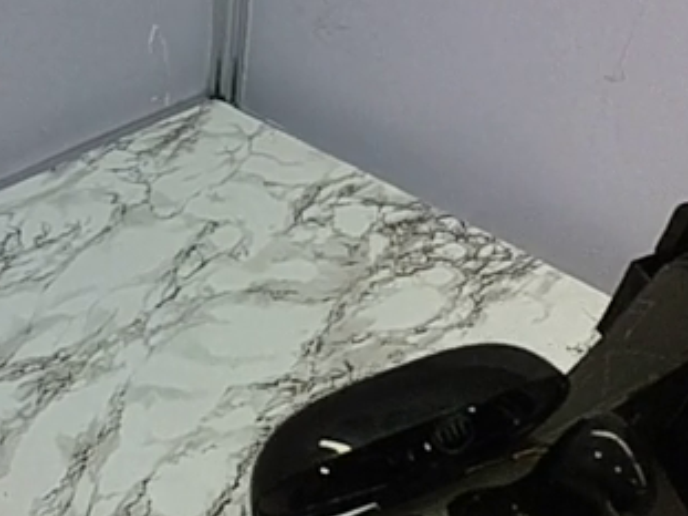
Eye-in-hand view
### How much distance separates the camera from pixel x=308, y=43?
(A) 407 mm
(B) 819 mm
B

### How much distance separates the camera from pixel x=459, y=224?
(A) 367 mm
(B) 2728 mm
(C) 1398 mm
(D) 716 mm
D

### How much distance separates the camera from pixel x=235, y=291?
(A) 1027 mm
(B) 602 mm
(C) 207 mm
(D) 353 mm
B

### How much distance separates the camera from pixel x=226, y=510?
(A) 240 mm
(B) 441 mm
B

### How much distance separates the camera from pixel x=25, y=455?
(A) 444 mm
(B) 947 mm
A

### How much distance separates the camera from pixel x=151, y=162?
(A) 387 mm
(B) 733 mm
B

